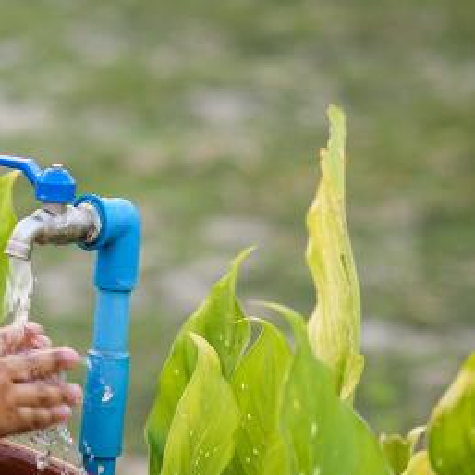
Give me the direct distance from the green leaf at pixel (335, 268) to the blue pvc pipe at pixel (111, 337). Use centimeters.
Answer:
The vector from the green leaf at pixel (335, 268) to the blue pvc pipe at pixel (111, 337) has a length of 17.6 cm.
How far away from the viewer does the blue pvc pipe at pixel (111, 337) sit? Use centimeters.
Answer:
In camera coordinates, the blue pvc pipe at pixel (111, 337) has a depth of 187.4 cm.
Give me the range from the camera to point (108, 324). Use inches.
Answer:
Relative to the camera, point (108, 324) sits at a depth of 73.8 in.
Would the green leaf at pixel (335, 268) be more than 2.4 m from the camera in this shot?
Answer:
No.
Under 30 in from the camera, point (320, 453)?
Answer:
No.
